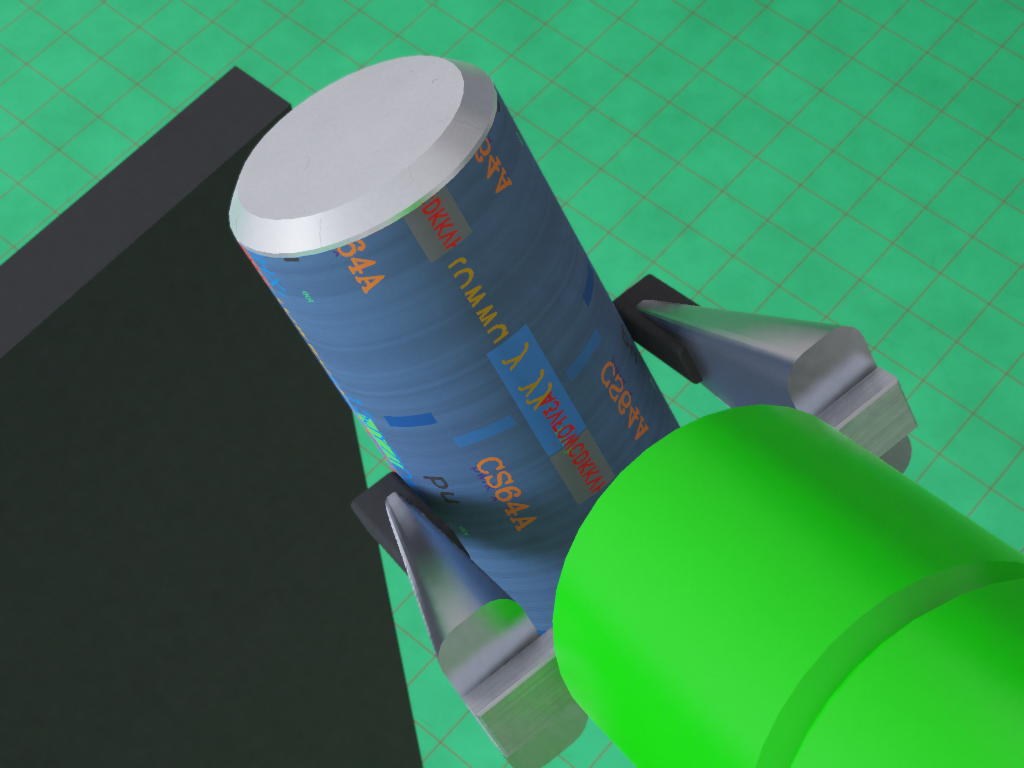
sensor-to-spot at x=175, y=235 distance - 47.2 cm
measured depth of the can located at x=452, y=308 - 32.4 cm
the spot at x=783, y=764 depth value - 24.9 cm
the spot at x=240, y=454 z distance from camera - 56.9 cm
